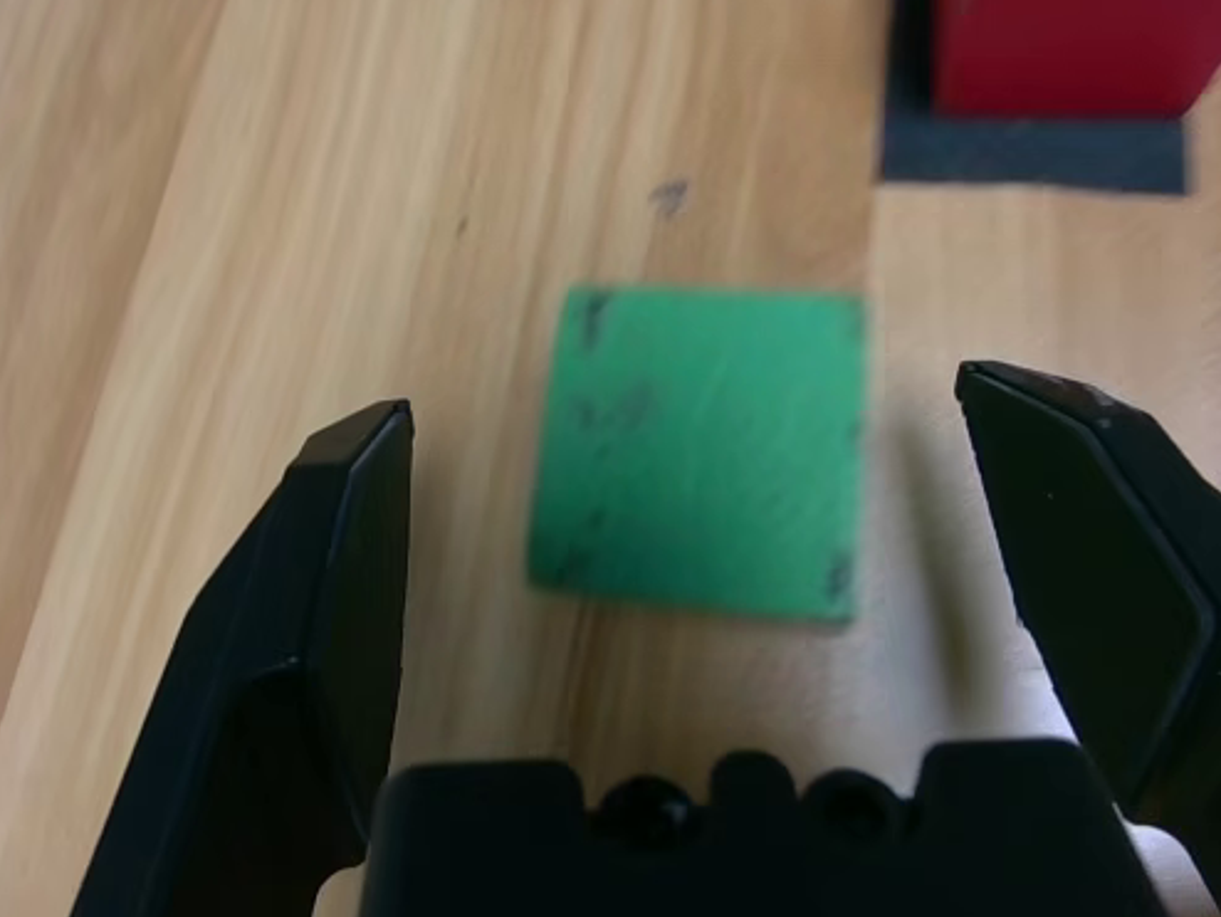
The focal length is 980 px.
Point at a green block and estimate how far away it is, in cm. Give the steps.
Pixel: (680, 517)
Edges: (542, 441), (861, 459)
Apparent size = √((861 − 542)² + (459 − 441)²) = 320 px
Real size ≈ 5.0 cm
Depth = focal length × real size / apparent size = 980 × 5.0 / 320 = 15.3 cm
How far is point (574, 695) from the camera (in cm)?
14.9
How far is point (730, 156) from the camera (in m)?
0.175
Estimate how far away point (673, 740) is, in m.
0.145
